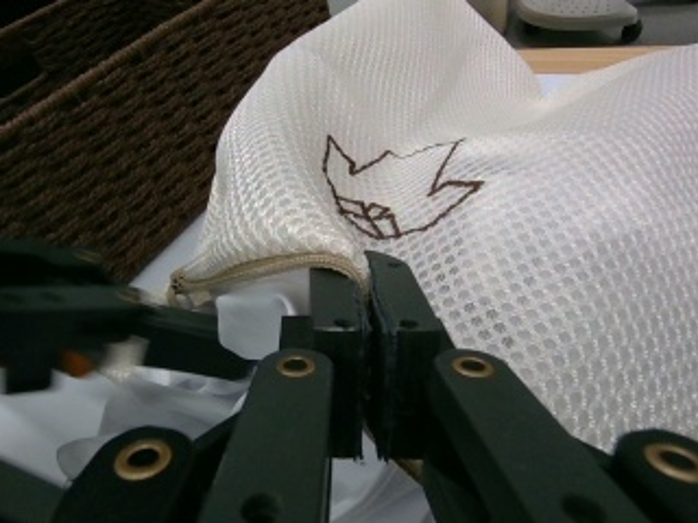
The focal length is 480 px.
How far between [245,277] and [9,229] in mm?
188

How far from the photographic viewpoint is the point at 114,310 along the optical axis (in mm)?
143

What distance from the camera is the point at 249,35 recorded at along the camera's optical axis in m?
0.347

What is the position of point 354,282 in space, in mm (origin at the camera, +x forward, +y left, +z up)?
(99, -1, -4)

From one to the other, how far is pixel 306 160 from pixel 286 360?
0.093 meters

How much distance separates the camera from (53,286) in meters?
0.152

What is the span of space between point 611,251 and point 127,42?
0.565m

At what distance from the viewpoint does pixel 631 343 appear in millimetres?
116

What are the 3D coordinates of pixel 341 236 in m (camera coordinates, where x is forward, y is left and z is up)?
(0.109, 0.002, 0.006)

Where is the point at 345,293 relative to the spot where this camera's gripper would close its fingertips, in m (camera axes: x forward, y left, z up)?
(-0.020, 0.001, 0.000)

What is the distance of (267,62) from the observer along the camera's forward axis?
368 millimetres

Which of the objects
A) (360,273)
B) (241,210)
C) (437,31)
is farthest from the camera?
(437,31)

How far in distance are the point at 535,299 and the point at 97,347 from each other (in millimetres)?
131

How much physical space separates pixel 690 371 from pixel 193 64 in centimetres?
31.0

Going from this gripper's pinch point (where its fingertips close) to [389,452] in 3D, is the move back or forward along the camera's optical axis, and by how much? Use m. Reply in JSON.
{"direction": "back", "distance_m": 0.031}

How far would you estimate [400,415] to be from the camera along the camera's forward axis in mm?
81

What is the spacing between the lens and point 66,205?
0.258 meters

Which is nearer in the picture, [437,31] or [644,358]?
[644,358]

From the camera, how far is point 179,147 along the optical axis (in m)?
0.316

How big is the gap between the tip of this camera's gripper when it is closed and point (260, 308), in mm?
31

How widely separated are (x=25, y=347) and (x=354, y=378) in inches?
4.42

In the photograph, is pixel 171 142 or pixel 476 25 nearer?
pixel 476 25

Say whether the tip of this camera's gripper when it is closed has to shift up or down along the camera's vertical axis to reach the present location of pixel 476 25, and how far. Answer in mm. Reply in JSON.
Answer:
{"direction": "up", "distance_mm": 125}

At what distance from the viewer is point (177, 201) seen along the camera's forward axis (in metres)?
0.323

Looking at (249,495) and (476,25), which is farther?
(476,25)

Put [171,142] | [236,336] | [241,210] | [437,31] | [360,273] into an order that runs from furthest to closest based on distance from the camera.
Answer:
1. [171,142]
2. [437,31]
3. [236,336]
4. [241,210]
5. [360,273]

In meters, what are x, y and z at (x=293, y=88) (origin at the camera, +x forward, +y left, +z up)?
(0.168, 0.020, 0.062)
